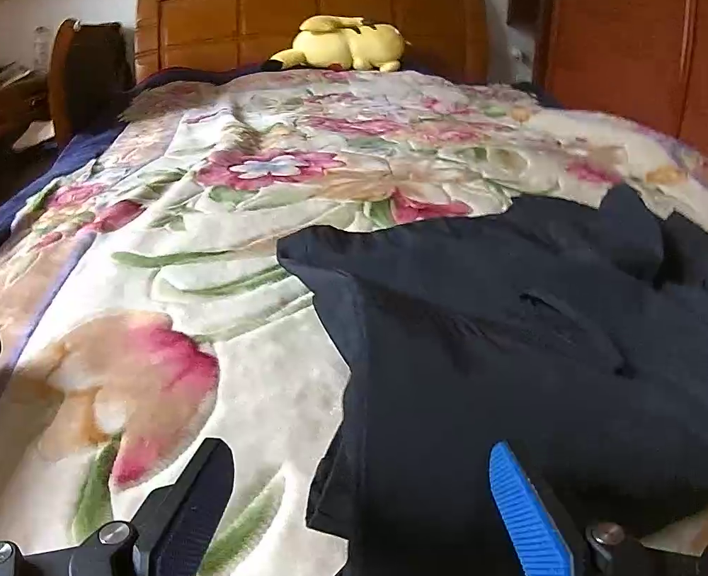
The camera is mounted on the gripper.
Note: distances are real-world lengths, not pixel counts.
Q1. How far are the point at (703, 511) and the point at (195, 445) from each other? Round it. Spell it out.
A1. twenty-six centimetres

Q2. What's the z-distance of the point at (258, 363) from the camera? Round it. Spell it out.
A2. twenty-four centimetres

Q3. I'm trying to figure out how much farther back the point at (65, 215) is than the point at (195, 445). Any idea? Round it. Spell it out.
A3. twenty-seven centimetres

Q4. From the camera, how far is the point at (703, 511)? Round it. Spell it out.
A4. fourteen centimetres

